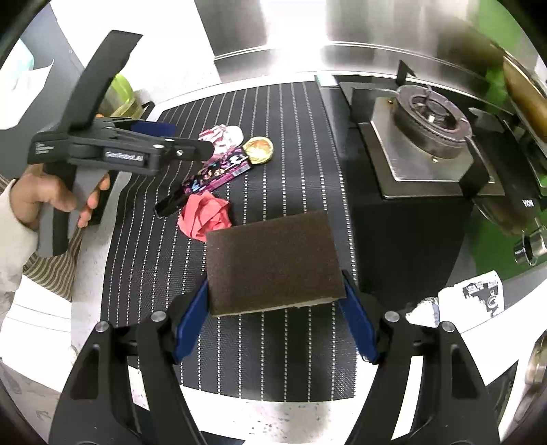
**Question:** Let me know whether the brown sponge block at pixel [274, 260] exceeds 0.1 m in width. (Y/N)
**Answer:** N

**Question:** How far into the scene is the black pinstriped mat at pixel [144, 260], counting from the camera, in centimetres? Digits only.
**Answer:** 20.9

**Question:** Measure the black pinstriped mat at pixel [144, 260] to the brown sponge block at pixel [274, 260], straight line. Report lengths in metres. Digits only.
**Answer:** 0.186

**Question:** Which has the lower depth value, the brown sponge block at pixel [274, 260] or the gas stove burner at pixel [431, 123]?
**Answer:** brown sponge block

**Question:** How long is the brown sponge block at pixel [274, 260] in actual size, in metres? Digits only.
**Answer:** 0.068

